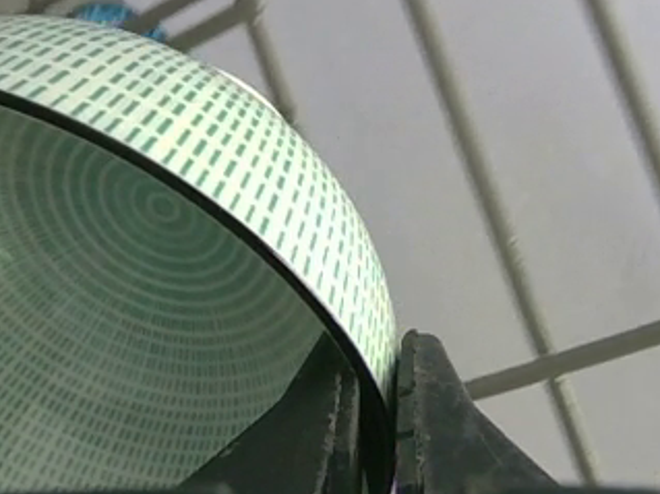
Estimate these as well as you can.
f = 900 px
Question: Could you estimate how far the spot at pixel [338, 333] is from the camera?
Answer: 11.5 centimeters

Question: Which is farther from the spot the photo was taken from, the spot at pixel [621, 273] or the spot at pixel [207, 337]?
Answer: The spot at pixel [621, 273]

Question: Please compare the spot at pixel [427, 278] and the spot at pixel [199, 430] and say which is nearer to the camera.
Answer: The spot at pixel [199, 430]

